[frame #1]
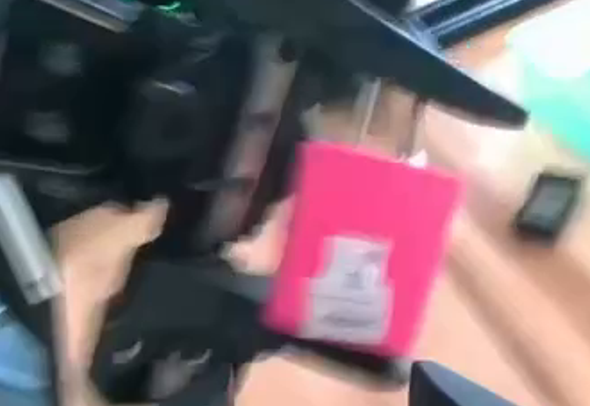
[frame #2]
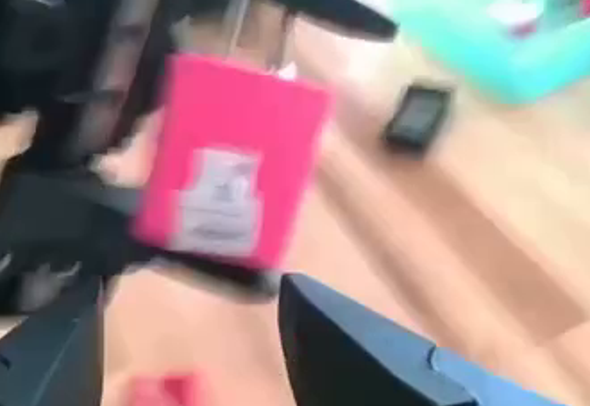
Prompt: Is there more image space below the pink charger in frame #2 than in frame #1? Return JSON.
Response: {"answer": "yes"}

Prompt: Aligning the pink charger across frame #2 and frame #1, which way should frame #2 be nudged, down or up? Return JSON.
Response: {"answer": "down"}

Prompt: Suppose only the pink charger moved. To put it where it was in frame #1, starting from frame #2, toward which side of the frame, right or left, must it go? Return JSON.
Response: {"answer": "right"}

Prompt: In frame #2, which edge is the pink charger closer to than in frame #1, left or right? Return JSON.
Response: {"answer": "left"}

